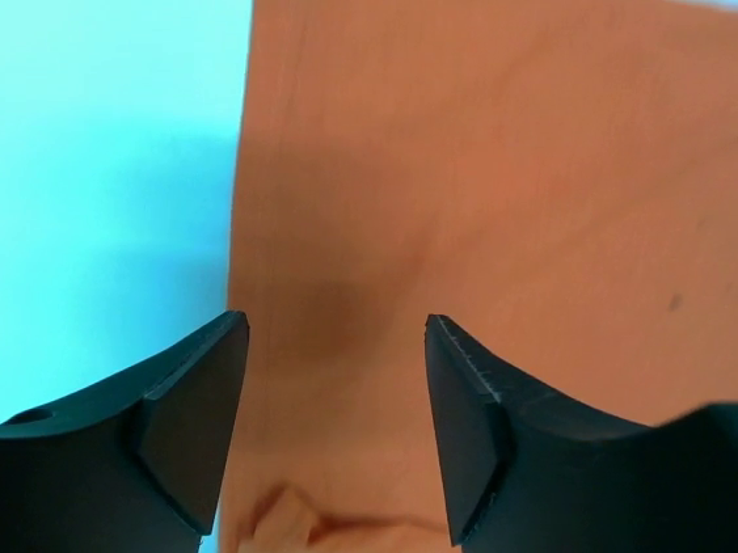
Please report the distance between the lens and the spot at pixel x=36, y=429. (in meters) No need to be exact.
0.07m

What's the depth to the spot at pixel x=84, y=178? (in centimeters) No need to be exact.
18cm

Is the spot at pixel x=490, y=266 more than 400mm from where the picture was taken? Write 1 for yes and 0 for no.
0

